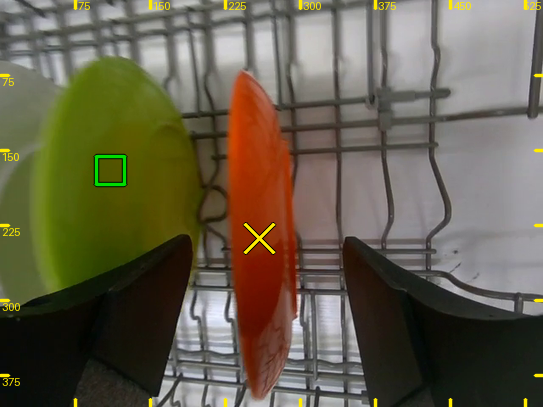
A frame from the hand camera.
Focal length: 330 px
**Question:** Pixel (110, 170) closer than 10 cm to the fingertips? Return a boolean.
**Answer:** true

